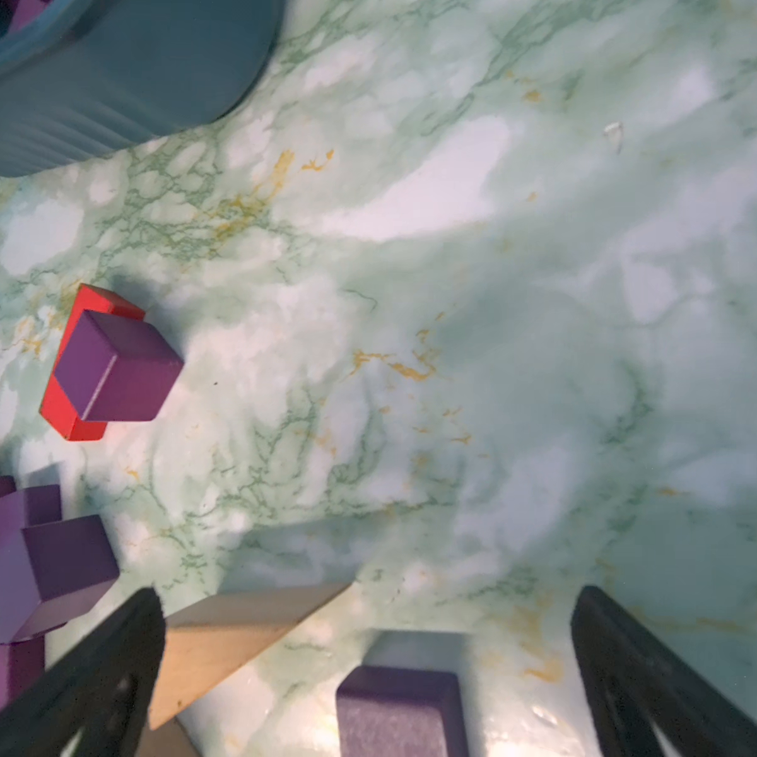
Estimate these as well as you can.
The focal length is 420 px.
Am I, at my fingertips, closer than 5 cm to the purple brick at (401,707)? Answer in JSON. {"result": true}
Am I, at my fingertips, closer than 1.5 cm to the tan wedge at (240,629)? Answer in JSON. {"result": false}
